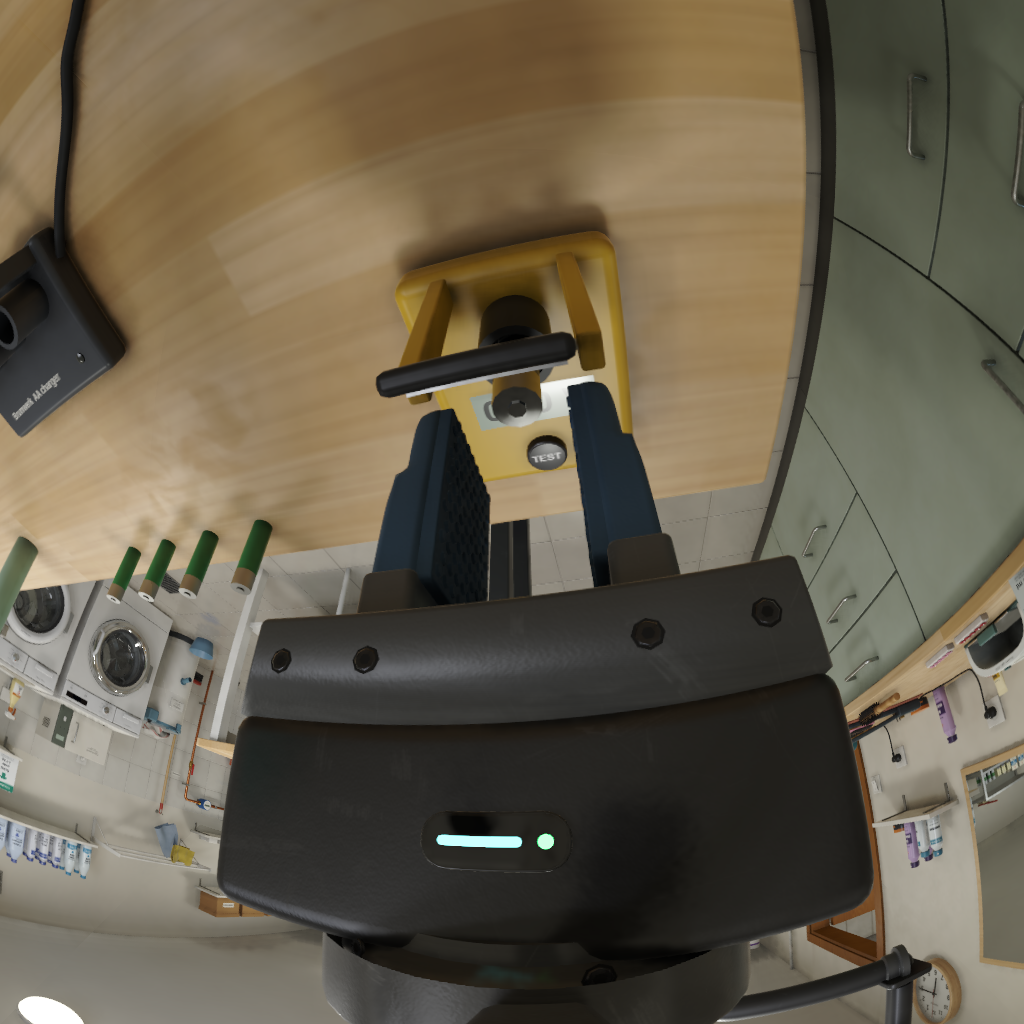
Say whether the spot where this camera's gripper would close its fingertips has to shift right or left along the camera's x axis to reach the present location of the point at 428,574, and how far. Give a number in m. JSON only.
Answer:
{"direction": "left", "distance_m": 0.019}

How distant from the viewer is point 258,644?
0.075 meters

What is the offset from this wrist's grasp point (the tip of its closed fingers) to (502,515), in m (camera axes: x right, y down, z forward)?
(-0.009, 0.020, 0.140)

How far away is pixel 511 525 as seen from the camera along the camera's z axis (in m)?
0.648

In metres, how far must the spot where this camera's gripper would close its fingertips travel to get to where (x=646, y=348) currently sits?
0.093

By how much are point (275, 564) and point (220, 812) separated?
2894 mm

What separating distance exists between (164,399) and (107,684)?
2793mm

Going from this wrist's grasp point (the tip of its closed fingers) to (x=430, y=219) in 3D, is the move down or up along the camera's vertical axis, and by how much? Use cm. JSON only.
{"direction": "up", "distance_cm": 8.7}

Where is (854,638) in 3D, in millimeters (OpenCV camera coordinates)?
(887, 328, 938)

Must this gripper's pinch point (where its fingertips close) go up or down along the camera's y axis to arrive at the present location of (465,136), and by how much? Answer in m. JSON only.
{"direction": "up", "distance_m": 0.107}

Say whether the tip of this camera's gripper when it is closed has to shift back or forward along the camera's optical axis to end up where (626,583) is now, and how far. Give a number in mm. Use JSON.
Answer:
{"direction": "back", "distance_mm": 63}

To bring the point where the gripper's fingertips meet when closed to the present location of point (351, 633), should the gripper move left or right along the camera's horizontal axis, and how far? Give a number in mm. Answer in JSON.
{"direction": "left", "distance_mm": 30}

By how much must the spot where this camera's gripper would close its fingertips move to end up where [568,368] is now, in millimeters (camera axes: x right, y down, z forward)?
(18, -37, 41)

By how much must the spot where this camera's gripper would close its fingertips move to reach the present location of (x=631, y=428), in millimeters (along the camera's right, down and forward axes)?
(49, -19, 67)

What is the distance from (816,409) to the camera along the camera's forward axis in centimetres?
102.7

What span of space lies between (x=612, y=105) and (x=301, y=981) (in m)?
4.075

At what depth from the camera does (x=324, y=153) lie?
0.387 ft

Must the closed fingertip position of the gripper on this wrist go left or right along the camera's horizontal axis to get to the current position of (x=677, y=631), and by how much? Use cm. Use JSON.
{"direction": "right", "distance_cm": 1.9}

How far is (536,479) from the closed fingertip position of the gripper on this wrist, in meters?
0.118

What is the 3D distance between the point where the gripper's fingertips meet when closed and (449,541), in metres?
0.044
